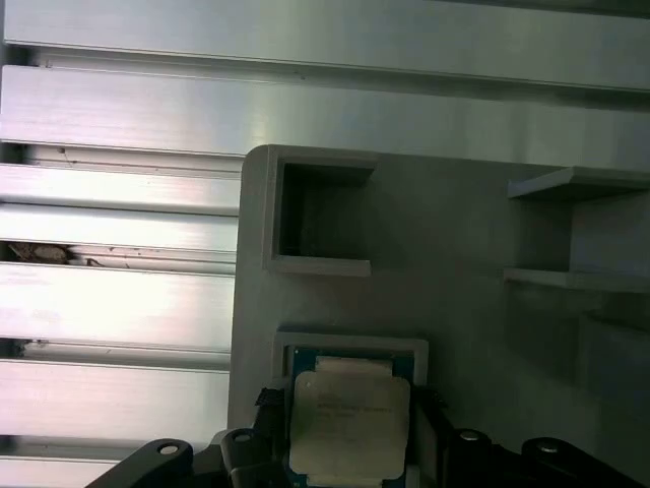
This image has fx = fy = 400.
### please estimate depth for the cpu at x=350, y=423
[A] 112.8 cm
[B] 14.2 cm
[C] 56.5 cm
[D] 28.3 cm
B

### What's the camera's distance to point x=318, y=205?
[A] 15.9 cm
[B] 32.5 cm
A

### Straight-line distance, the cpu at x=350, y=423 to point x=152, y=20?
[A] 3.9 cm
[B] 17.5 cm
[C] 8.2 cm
B

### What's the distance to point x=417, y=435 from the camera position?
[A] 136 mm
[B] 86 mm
A

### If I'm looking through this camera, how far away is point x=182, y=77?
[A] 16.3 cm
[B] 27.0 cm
A

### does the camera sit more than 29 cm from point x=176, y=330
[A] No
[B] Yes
A

